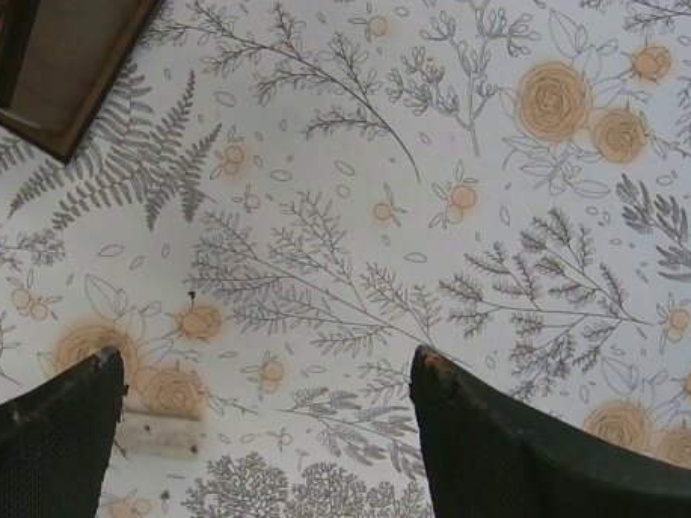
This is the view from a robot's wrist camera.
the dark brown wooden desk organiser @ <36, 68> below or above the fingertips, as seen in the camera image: above
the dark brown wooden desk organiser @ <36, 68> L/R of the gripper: left
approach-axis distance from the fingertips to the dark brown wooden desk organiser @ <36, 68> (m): 0.101
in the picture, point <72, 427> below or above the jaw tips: below
